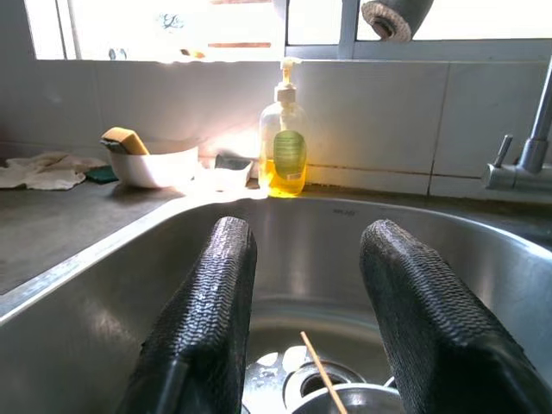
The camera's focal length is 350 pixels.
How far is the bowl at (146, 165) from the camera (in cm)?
50.2
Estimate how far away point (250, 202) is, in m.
0.505
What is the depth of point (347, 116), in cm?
52.2
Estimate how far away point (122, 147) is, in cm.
48.6
